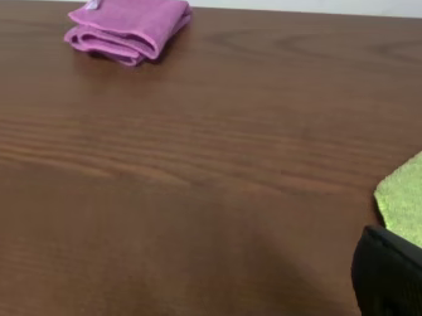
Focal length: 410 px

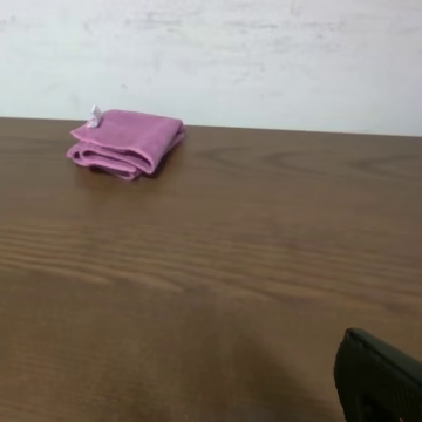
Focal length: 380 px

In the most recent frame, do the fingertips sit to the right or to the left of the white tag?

right

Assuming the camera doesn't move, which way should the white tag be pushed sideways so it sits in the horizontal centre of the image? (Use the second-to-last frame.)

right

